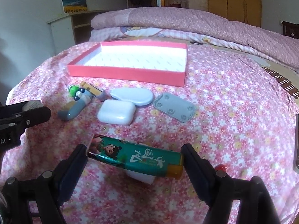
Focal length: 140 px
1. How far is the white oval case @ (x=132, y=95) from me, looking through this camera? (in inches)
9.3 in
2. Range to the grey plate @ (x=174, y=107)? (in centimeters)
22.2 cm
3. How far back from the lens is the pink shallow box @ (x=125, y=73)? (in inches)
10.8 in
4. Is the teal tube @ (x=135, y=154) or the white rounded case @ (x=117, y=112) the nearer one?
The teal tube
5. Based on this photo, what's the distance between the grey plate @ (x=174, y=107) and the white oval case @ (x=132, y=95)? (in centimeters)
7.3 cm
